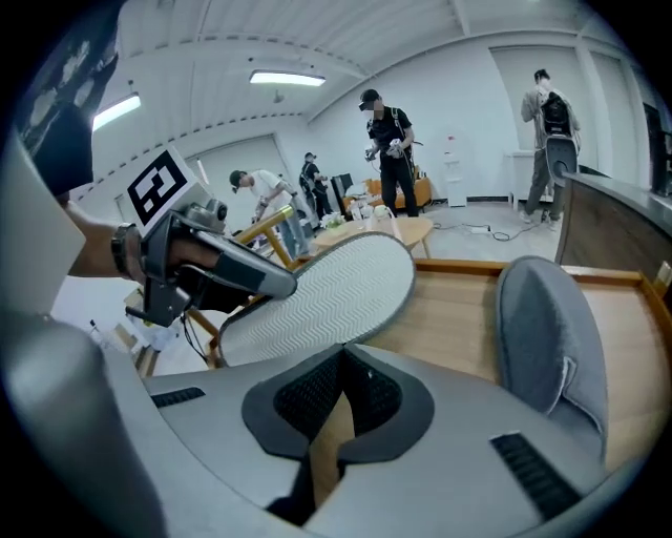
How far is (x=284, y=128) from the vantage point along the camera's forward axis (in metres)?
2.779

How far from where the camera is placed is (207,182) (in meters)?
2.215

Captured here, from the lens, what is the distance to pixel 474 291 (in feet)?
0.489

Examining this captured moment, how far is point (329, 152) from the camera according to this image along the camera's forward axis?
3362mm

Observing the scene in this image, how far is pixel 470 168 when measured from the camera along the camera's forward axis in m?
1.863

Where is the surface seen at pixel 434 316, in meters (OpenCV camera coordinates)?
(0.096, 0.052, 0.153)

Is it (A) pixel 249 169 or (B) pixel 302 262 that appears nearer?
(B) pixel 302 262

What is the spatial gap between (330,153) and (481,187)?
328.4 cm

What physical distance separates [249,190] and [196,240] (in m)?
3.623

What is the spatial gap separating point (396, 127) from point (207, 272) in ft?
6.266

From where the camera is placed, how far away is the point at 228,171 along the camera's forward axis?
2430 millimetres

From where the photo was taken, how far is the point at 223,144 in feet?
7.052

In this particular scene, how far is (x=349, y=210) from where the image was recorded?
3303 mm

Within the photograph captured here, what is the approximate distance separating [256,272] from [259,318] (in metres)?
0.050

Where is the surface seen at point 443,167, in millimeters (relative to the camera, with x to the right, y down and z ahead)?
(1669, -1697, 2159)

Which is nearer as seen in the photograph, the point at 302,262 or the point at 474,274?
the point at 474,274

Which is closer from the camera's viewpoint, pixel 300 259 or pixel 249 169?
pixel 300 259
